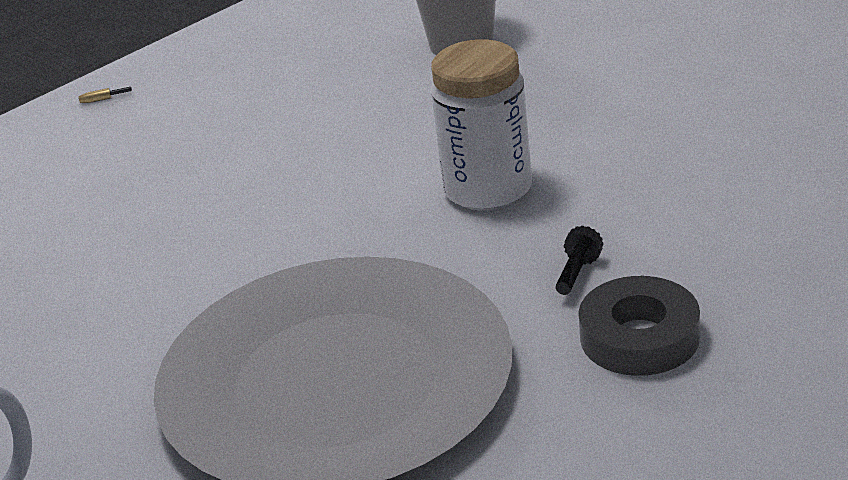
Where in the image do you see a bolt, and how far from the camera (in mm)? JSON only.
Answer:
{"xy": [579, 254], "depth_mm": 877}

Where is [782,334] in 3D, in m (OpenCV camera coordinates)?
(0.210, 0.055, 0.815)

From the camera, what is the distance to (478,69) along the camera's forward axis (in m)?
0.91

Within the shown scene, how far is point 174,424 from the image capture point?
0.79 metres

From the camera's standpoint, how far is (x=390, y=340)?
84.7 centimetres

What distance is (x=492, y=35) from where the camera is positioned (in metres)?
1.15

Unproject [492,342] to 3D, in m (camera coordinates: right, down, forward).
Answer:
(0.040, 0.060, 0.819)

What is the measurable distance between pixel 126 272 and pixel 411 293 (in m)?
0.21

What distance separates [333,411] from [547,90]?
1.273 feet

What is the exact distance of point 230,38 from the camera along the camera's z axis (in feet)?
4.03

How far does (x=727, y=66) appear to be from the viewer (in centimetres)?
108.4

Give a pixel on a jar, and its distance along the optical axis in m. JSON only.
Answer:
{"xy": [481, 124], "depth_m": 0.912}

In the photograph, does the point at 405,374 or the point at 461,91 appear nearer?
the point at 405,374

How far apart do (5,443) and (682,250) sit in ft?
1.43

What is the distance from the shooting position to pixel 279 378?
829mm

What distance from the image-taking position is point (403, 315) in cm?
86.3

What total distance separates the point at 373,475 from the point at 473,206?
266mm

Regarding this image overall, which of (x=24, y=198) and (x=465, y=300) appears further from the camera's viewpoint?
(x=24, y=198)
